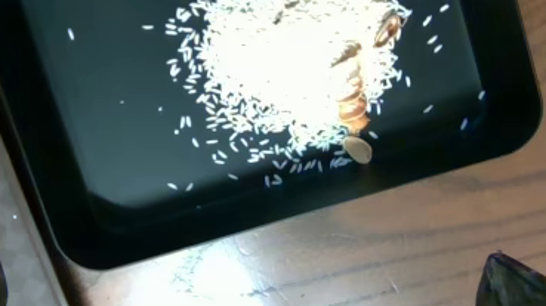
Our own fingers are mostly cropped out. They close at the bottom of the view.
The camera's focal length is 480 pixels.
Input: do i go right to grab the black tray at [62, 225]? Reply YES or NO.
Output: NO.
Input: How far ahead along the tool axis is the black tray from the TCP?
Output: Around 6.0 in.
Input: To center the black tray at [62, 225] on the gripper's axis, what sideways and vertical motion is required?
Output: Left 3.9 in and down 3.9 in.
